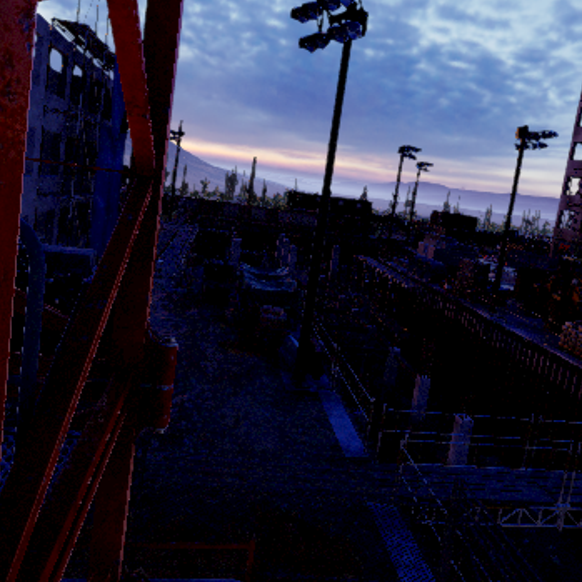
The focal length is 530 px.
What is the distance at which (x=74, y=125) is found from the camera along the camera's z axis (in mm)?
30107

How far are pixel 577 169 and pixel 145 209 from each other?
65103mm

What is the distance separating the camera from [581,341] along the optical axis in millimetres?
24547

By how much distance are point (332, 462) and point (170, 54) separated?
36.8 ft

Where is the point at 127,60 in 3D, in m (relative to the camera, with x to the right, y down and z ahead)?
(-0.64, -0.91, 2.05)

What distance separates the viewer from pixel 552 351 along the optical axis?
25490 millimetres

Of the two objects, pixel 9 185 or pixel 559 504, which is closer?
pixel 9 185

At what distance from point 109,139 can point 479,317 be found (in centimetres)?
2456

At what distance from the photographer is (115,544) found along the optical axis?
3.41 meters

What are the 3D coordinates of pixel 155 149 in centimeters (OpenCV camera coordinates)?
(-74, -80, 293)

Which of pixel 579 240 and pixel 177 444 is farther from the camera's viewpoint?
pixel 579 240

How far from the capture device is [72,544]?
6.67 feet

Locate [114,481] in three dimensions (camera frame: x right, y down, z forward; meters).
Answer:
(-1.04, 1.11, 3.32)

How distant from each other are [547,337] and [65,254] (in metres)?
22.0

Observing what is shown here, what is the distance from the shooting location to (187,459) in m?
11.8

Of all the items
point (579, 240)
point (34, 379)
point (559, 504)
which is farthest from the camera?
point (579, 240)

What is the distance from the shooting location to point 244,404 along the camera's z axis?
1502cm

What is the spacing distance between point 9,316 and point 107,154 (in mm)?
33266

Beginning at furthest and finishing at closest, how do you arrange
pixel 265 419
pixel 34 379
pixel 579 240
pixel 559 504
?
1. pixel 579 240
2. pixel 265 419
3. pixel 559 504
4. pixel 34 379

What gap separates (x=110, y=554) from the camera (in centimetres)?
342

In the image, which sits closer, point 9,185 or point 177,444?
point 9,185

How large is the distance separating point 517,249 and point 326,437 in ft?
191

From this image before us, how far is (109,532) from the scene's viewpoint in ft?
11.1
